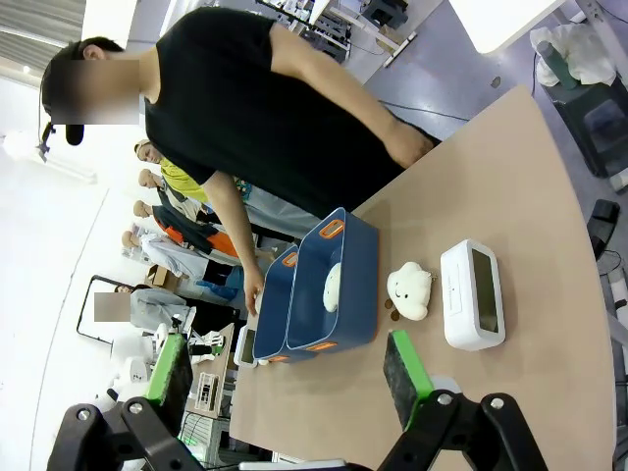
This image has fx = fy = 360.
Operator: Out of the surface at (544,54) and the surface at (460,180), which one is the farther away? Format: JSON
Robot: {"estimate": "surface at (544,54)"}
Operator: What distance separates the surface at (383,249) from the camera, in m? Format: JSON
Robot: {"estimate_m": 0.716}
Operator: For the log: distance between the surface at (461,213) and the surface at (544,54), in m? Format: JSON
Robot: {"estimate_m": 0.647}
